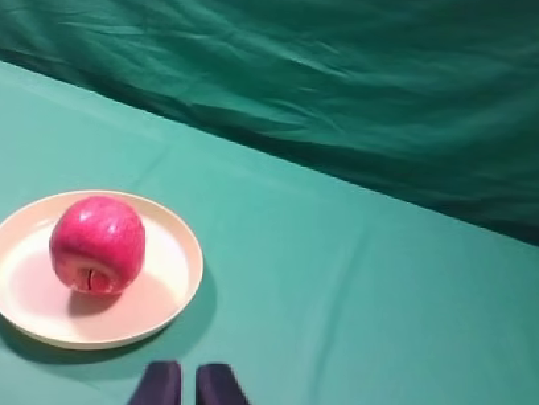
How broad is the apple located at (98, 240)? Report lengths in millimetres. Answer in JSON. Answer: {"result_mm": 73}
